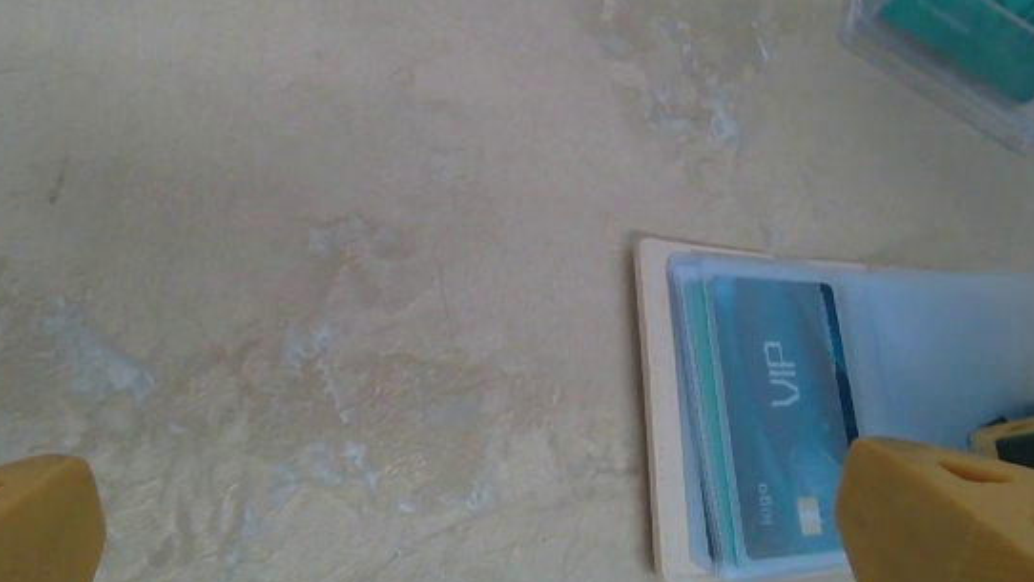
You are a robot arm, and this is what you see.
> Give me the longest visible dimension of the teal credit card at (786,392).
86 millimetres.
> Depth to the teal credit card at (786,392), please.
Roughly 240 millimetres.
